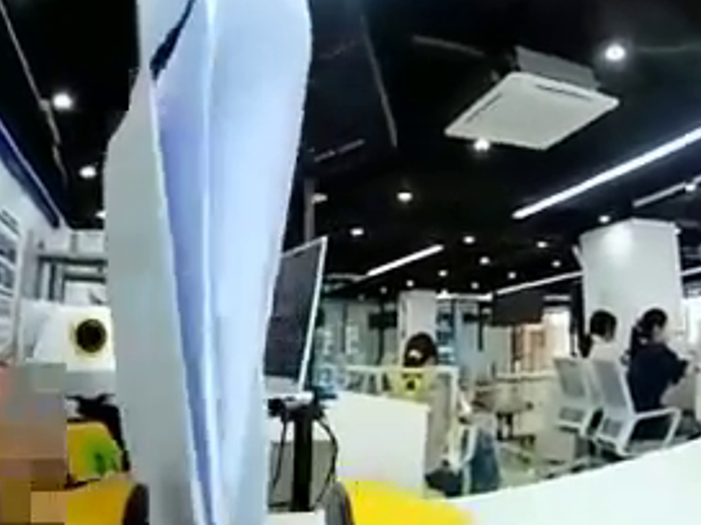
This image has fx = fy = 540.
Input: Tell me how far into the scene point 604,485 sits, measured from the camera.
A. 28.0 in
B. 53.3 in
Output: A
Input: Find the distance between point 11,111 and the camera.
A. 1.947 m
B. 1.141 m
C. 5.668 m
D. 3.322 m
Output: D
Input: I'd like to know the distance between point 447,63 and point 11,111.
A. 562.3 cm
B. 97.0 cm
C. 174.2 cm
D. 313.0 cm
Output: D
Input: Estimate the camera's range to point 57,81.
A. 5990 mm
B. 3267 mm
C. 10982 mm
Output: B
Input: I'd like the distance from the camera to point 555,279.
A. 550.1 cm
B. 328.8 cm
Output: A
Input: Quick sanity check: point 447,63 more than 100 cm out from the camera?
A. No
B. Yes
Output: B
